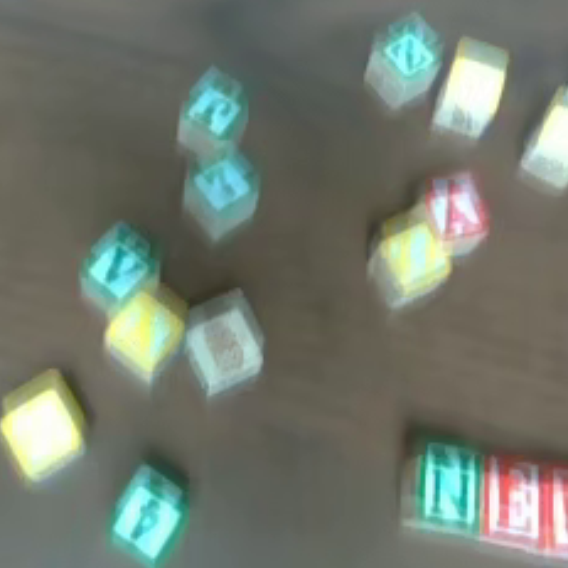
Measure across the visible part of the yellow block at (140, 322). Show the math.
Physical size ≈ 3.4 cm
Edge pixels: (120, 307), (175, 349)
Size in pixels = √((175 − 120)² + (349 − 307)²) = 69 px
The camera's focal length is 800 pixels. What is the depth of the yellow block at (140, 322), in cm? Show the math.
Depth = focal length × physical size / size in pixels = 800 × 3.4 / 69 = 39.4 cm
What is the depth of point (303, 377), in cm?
41.6
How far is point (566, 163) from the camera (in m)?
0.45
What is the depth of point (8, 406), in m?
0.40
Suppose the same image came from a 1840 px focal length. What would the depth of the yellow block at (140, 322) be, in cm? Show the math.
Depth = focal length × physical size / size in pixels = 1840 × 3.4 / 69 = 90.7 cm
